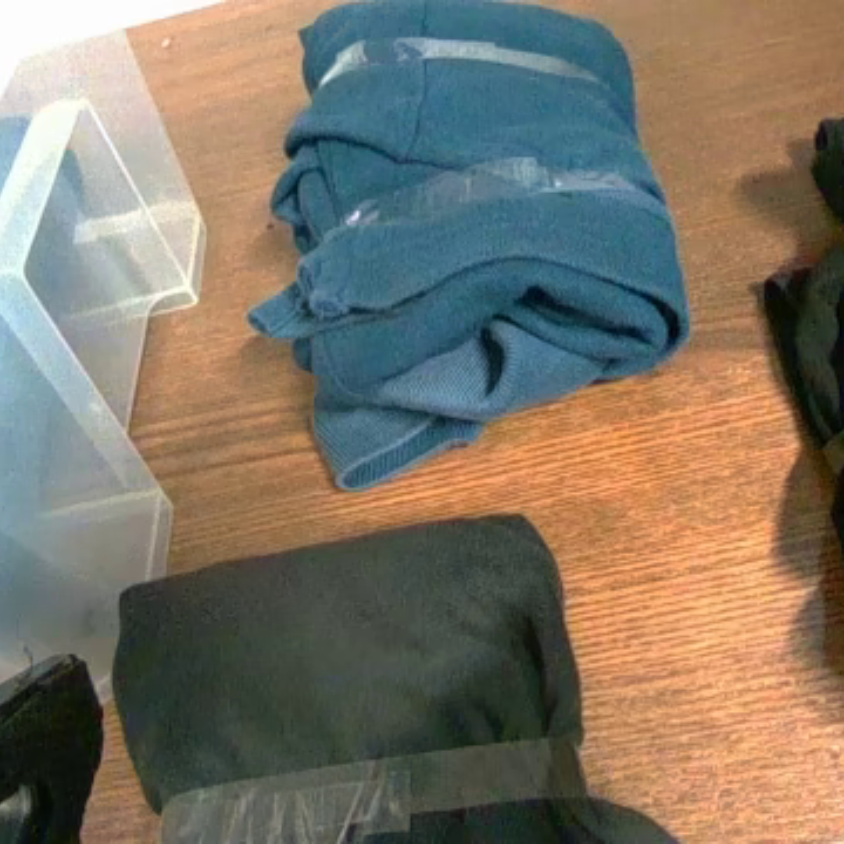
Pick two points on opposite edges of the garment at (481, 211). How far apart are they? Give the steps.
Actual span ≈ 12.6 cm
Endpoints: (301, 260), (648, 167)
Apparent span = √((648 - 301)² + (260 - 167)²) = 359 px
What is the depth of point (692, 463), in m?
0.24
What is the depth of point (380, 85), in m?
0.27
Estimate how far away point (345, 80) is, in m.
0.28
